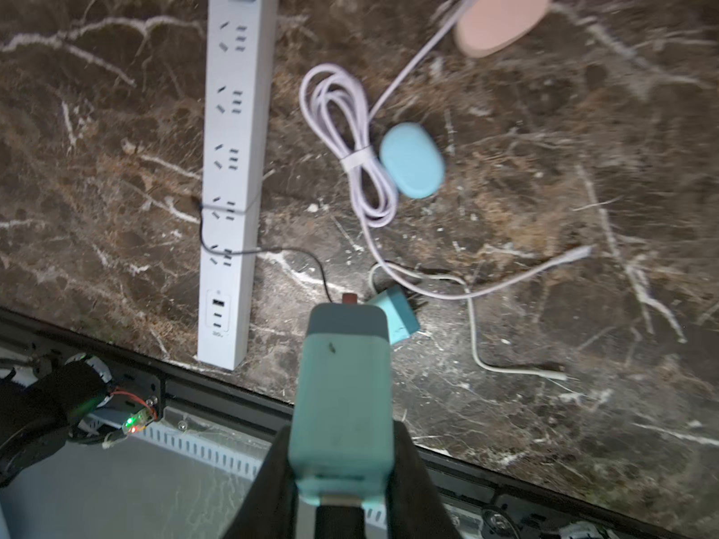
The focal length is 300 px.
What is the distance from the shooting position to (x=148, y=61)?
0.27 metres

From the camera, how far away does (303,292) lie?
12.31 inches

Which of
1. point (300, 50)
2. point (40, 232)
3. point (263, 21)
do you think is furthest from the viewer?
point (40, 232)

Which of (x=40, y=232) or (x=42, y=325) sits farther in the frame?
(x=42, y=325)

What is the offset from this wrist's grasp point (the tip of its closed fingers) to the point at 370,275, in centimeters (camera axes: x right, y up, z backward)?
(1.6, 4.5, -19.8)

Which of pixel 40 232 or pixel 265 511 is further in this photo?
pixel 40 232

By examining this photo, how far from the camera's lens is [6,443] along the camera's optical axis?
0.26 m

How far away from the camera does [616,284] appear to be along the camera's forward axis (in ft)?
0.89

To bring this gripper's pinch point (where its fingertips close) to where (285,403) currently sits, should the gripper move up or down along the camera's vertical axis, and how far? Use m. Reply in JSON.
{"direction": "down", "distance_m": 0.100}

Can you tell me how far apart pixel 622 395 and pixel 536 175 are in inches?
8.32

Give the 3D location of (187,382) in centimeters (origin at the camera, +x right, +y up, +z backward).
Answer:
(-21.9, -13.3, -36.9)

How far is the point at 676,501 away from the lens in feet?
1.05

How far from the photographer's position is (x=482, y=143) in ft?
0.84

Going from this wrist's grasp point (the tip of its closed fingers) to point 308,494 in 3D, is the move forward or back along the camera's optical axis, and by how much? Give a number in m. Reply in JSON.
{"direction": "back", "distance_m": 0.019}

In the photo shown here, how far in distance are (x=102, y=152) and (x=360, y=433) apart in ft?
1.26

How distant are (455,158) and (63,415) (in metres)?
0.48

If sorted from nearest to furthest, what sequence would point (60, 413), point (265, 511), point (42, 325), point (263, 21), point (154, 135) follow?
point (265, 511), point (263, 21), point (154, 135), point (60, 413), point (42, 325)

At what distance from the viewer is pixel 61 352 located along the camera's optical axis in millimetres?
369

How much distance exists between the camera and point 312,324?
9.4cm

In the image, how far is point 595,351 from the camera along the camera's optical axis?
28.9cm

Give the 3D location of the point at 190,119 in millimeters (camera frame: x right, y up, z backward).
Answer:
(-163, 134, -279)

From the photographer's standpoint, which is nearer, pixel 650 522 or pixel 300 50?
pixel 300 50

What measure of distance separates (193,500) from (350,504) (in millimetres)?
490

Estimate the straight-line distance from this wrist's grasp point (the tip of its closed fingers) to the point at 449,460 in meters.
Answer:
0.31

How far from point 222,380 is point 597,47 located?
0.46 metres

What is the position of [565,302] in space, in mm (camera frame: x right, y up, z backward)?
(182, -27, -281)

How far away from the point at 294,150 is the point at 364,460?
10.13 inches
